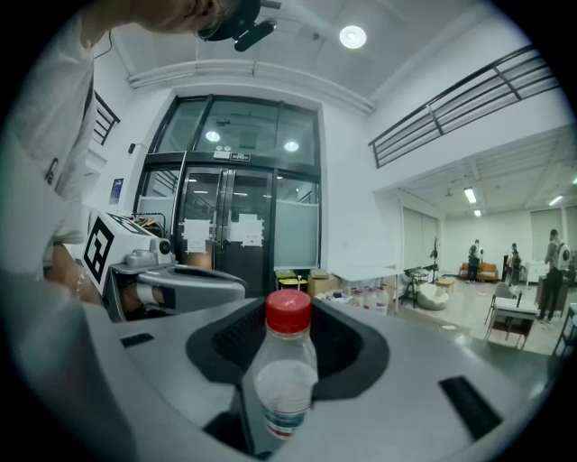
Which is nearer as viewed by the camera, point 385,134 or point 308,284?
point 308,284

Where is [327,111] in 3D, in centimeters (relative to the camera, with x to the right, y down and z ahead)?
(87.6, -289.3, 256.9)

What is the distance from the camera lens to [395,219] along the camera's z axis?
2951 millimetres

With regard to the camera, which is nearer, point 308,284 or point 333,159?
point 308,284

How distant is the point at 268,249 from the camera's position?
2.332m

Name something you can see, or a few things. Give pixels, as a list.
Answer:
- clear bottle [286, 379]

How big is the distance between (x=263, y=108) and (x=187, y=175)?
231.0cm

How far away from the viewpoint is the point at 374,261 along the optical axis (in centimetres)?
264.1

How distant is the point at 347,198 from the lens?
8.162 feet

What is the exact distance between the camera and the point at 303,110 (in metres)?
2.813

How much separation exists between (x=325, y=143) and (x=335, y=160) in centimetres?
42.6

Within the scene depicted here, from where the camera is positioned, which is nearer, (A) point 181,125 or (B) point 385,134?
(A) point 181,125

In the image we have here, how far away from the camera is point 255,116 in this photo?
244.3 centimetres

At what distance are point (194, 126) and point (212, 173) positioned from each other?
128.0 cm

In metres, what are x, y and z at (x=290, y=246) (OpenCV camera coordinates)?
(-0.010, 0.281, 2.491)

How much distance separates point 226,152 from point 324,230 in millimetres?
2286

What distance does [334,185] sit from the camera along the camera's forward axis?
2.421m

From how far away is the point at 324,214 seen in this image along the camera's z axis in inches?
97.71
